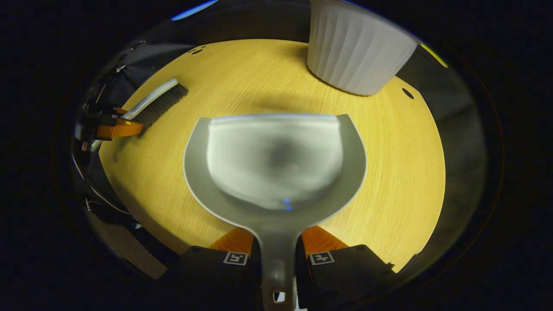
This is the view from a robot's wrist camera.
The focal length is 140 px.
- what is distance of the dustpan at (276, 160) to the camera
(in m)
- 0.171m
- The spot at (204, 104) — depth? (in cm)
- 22.4cm
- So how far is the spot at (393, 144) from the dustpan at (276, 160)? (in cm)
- 22.0cm
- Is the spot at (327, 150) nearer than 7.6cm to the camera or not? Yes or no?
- No
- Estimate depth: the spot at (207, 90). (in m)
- 0.238m
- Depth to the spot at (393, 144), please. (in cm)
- 18.8cm
